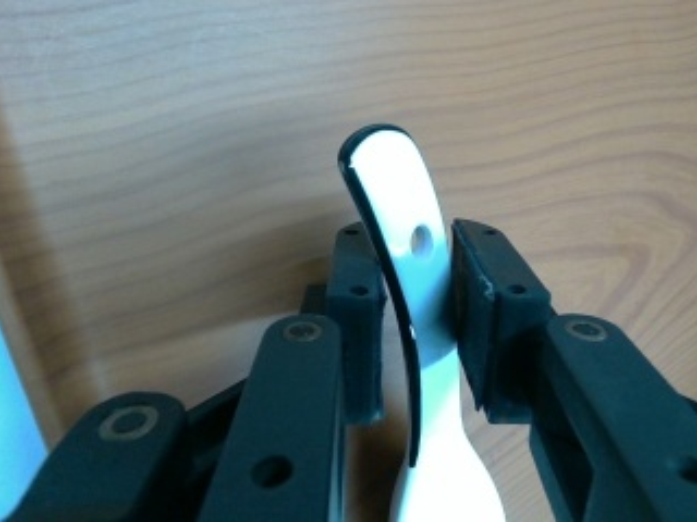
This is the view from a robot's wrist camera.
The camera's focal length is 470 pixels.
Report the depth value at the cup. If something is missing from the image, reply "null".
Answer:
null
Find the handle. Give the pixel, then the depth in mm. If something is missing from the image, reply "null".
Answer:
(404, 229), 84 millimeters
